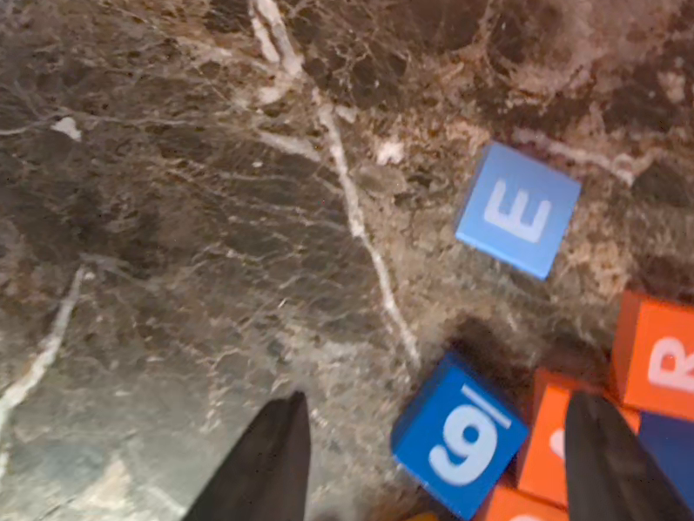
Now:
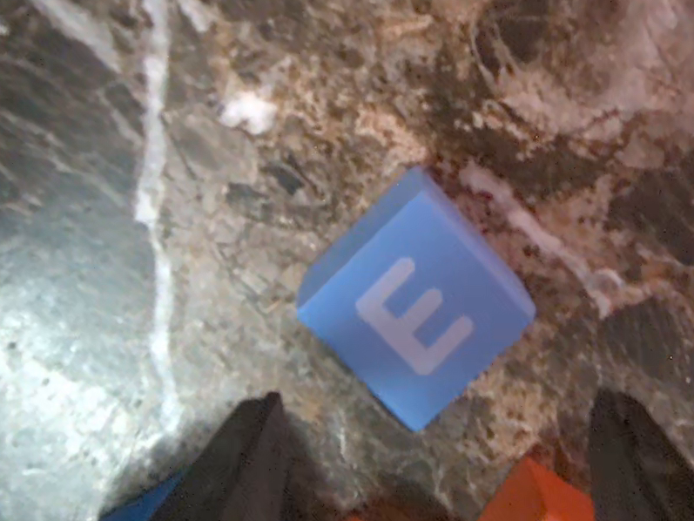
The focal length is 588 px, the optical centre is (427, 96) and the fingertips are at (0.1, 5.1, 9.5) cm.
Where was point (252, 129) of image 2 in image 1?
[395, 161]
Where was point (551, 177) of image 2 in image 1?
[563, 117]
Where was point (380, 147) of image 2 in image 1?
[464, 141]
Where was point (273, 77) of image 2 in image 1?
[395, 129]
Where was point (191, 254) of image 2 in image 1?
[388, 243]
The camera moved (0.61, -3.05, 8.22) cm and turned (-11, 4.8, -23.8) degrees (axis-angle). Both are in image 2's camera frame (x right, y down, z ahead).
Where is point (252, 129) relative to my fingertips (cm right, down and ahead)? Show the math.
In image 1: (395, 161)
Lens distortion: small
With the camera's turn undone = (395, 161) rotated by (11, -4.8, 23.8) degrees = (346, 22)
Disparity in y = 22 − 129 = -107 px
Pixels from centre = 22 − 96 = -74 px
Depth = (focal length × move down − pixels from centre × move ahead) / disparity = (588 × (-3.05) − (-74) × 8.22) / (-107) = (-1793.4 − (-608.28)) / (-107) = -1185.12 / (-107) = 11.1 cm
Right of the camera = (x − centre x) × depth / focal length = (252 − 427) × 11.1 / 588 = -3.3 cm
Down from the camera = (y − centre y) × depth / focal length = (129 − 96) × 11.1 / 588 = 0.6 cm
Offset = (right, down, depth) − fingertips = (-3.3, 0.6, 11.1) − (0.1, 5.1, 9.5) = (-3.4, -4.5, 1.6) cm
Between the fingers? no
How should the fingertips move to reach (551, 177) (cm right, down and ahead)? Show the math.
In image 1: (563, 117)
Lens distortion: small
With the camera's turn undone = (563, 117) rotated by (11, -4.8, 23.8) degrees = (517, 50)
Disparity in y = 50 − 177 = -127 px
Pixels from centre = 50 − 96 = -46 px
Depth = (focal length × move down − pixels from centre × move ahead) / disparity = (588 × (-3.05) − (-46) × 8.22) / (-127) = (-1793.4 − (-378.12)) / (-127) = -1415.28 / (-127) = 11.1 cm
Right of the camera = (x − centre x) × depth / focal length = (551 − 427) × 11.1 / 588 = 2.3 cm
Down from the camera = (y − centre y) × depth / focal length = (177 − 96) × 11.1 / 588 = 1.5 cm
Offset = (right, down, depth) − fingertips = (2.3, 1.5, 11.1) − (0.1, 5.1, 9.5) = (2.2, -3.6, 1.6) cm
Between the fingers? no
